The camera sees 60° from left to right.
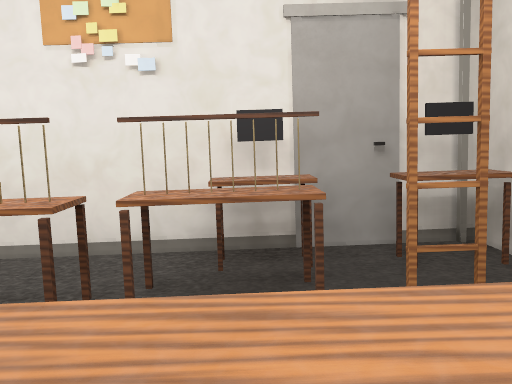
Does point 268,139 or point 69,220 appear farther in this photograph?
point 69,220

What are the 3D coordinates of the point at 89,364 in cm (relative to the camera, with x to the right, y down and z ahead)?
(-22.2, 23.0, 59.1)

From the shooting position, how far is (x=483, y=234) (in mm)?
2767

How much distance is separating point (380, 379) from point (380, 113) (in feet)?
13.462

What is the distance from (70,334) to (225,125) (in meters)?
3.762

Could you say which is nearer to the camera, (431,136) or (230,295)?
(230,295)

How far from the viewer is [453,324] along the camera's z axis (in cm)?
67.8

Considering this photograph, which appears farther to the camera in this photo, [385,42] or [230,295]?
[385,42]

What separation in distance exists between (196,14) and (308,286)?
9.002 ft

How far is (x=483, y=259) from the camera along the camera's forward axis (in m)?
2.784

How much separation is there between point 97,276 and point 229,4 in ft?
9.064

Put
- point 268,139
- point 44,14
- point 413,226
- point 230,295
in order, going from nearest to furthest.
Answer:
point 230,295
point 413,226
point 268,139
point 44,14

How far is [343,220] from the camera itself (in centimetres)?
446.8

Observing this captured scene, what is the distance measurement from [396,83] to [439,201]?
4.156 feet

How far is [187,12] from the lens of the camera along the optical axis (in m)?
4.220

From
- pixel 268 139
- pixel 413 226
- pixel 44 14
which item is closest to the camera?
pixel 413 226

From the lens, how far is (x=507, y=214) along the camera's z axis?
142.04 inches

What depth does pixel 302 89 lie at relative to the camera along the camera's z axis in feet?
14.151

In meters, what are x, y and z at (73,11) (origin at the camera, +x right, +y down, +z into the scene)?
(-1.705, -1.686, 4.141)

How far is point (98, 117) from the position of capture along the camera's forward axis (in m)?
4.301

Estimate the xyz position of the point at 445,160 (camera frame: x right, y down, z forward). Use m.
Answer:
(1.904, -0.317, 4.454)

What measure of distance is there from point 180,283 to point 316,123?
2.034 metres

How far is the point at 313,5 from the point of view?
13.814 ft
